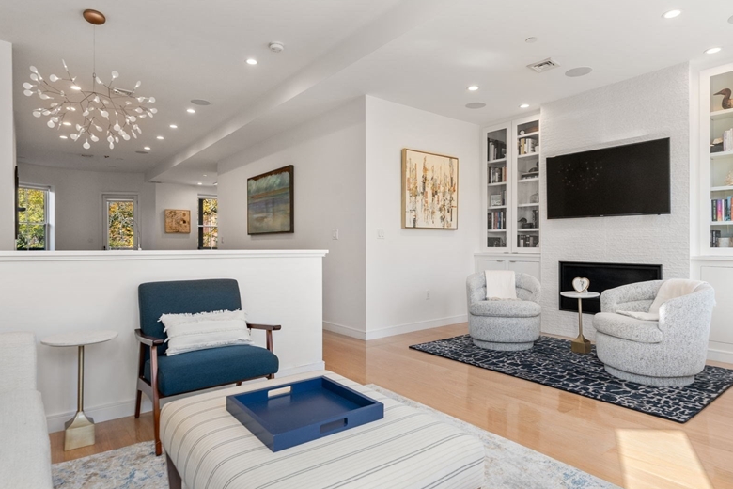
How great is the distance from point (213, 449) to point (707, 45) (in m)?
4.64

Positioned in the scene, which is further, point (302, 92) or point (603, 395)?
point (302, 92)

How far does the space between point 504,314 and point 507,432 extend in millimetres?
1816

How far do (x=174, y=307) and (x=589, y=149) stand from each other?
4.41 metres

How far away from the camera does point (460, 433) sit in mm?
1464

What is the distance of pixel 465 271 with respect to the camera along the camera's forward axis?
5.97 m

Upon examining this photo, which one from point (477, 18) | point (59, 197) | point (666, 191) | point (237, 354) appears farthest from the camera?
point (59, 197)

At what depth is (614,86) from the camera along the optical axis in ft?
14.6

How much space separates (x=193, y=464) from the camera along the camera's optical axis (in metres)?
1.39

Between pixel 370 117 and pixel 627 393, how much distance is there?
360 cm

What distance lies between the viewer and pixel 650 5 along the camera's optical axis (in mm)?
2964

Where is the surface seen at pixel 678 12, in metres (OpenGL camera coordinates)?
(2.29, 1.70, -3.05)

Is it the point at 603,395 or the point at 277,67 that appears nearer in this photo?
the point at 603,395

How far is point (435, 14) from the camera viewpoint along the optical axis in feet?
10.2

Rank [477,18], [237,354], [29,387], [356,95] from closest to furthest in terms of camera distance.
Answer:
[29,387], [237,354], [477,18], [356,95]

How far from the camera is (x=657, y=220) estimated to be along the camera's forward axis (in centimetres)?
420

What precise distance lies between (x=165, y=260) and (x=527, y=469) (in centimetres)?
256

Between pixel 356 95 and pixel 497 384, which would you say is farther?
pixel 356 95

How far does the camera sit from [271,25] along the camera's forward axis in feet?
12.3

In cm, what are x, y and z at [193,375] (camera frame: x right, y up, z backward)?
(-94, -71, -240)

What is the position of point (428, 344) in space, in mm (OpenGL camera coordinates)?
(662, -1063, -4608)

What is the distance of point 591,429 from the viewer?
8.22ft

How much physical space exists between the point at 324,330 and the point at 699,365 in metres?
3.92
